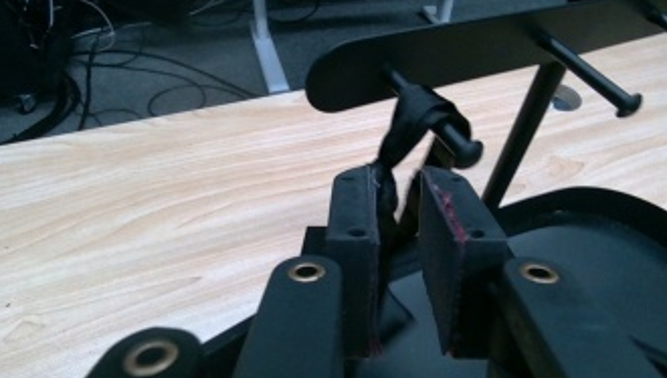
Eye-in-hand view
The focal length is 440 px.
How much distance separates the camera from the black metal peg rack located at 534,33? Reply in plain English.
The image puts the black metal peg rack located at 534,33 at a depth of 148 mm.

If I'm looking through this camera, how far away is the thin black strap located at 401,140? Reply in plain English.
In this image, the depth of the thin black strap located at 401,140 is roughly 102 mm.

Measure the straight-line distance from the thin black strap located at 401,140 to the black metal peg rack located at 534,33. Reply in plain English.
Measured in 3D, the distance from the thin black strap located at 401,140 to the black metal peg rack located at 534,33 is 82 mm.

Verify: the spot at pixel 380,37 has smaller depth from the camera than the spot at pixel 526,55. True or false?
true

